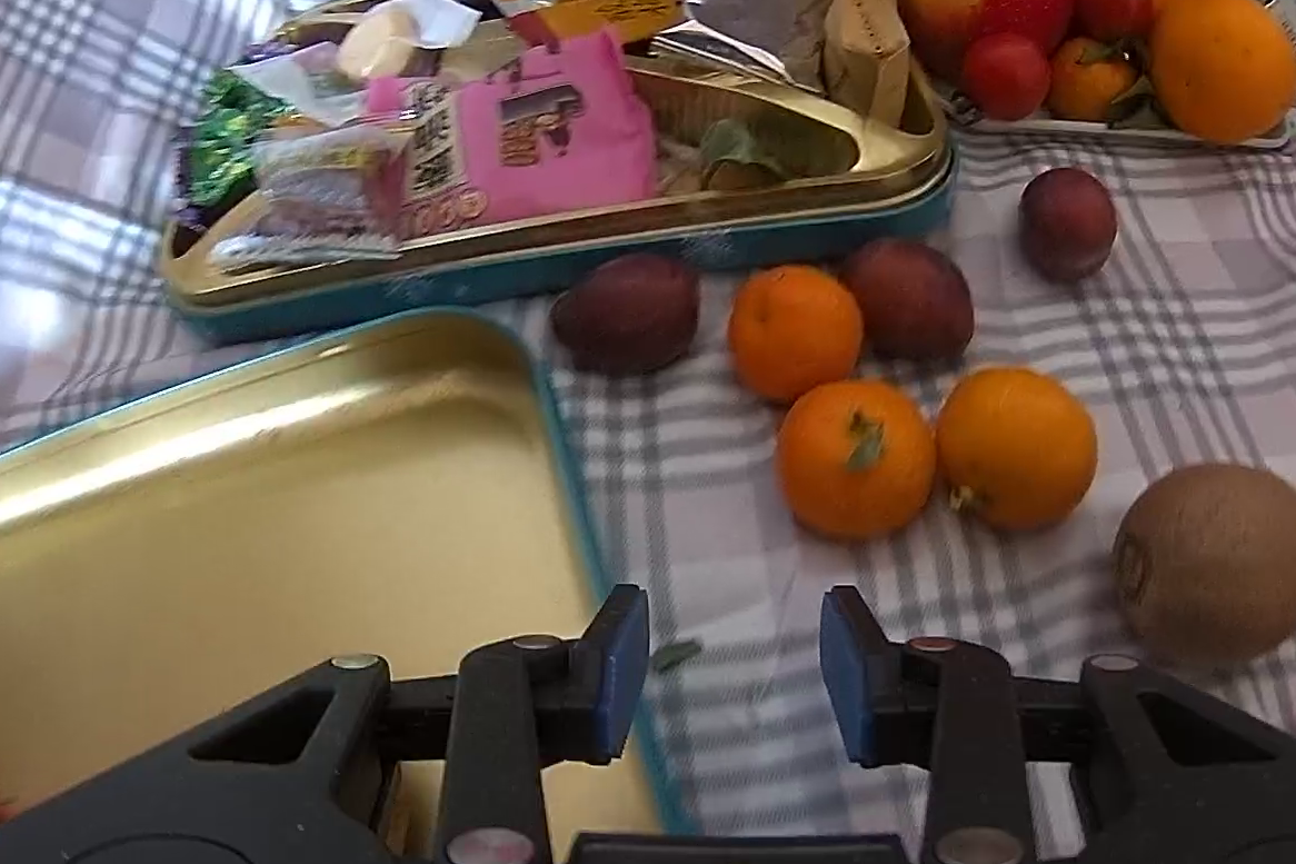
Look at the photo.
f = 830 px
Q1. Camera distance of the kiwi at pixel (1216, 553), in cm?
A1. 17.0 cm

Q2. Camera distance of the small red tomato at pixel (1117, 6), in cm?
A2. 27.8 cm

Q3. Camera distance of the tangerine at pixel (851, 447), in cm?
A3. 20.0 cm

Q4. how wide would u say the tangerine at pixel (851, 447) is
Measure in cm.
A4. 4.0 cm

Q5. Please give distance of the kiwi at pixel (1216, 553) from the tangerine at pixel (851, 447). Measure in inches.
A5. 3.7 in

